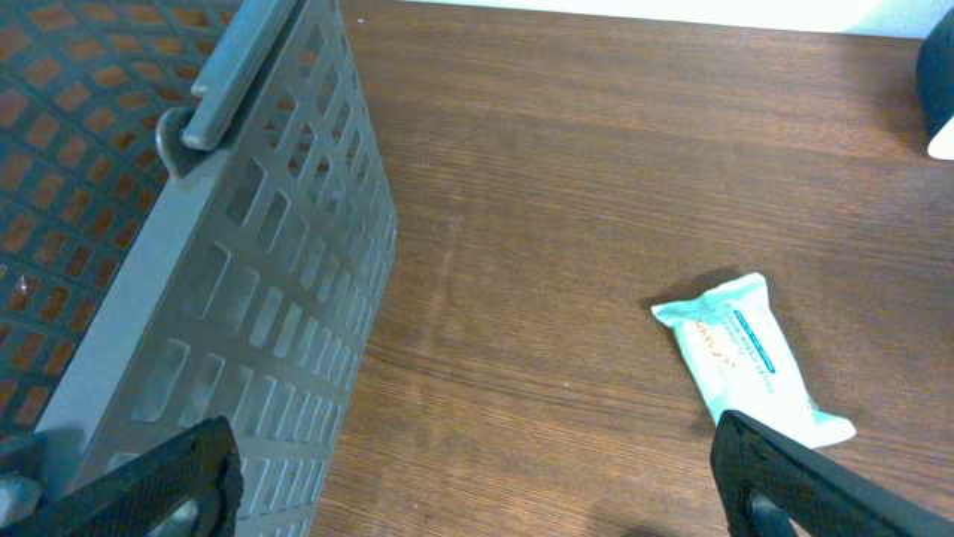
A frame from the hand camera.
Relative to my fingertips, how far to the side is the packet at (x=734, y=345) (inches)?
7.1 inches to the right
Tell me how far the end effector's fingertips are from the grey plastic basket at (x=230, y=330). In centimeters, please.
Roughly 13.7 centimeters
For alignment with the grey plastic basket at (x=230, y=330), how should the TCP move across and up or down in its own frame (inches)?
3.9 inches to the left, 1.3 inches down
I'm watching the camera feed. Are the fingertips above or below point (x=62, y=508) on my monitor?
Above
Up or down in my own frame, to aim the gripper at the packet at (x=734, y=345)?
Down
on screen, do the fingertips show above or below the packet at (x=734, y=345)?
Below
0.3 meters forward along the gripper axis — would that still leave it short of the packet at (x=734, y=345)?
Nope
